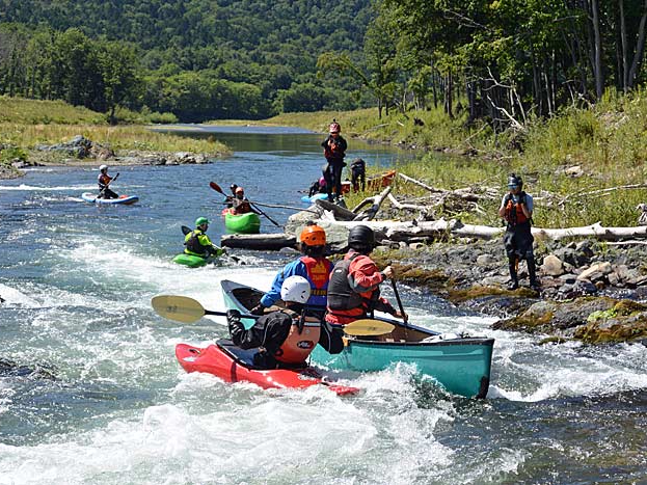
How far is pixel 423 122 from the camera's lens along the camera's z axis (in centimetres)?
5316

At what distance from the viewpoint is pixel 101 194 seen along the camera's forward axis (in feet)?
75.3

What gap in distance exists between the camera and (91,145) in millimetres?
39822

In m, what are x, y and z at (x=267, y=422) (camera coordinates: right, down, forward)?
(-0.50, 1.59, 7.36)

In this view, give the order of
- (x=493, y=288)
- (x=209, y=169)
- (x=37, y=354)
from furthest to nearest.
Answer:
(x=209, y=169) > (x=493, y=288) > (x=37, y=354)

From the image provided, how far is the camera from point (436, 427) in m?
7.37

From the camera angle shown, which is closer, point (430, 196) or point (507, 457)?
point (507, 457)

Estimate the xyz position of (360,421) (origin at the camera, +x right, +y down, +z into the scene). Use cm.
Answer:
(33, 159, 741)

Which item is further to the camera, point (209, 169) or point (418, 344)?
point (209, 169)

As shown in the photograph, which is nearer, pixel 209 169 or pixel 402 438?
pixel 402 438

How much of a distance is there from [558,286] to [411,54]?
119ft

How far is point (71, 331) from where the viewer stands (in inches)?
411

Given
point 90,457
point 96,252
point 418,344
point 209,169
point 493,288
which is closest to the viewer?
point 90,457

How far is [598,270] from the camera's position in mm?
11792

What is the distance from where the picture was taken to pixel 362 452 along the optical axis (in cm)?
680

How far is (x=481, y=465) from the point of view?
259 inches

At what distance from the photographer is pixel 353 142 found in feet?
182

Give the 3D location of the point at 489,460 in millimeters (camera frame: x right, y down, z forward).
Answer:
(1333, 1749, 6690)

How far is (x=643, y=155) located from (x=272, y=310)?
16.2m

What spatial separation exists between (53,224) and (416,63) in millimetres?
31021

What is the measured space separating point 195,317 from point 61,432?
87.1 inches

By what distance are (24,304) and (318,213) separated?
6.85 meters

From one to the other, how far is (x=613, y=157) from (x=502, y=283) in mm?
12214
